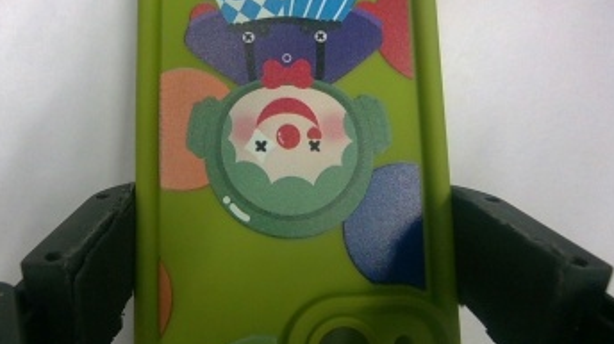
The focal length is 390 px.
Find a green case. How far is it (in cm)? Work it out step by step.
Location: (297, 296)
Edge pixels: (138, 181), (448, 181)
Size in pixels = 448 - 138 = 310 px
Real size: about 6.7 cm
Depth = focal length * real size / size in pixels = 390 * 6.7 / 310 = 8.4 cm
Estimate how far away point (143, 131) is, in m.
0.084
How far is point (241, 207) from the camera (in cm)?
8.2
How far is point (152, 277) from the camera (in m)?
0.080
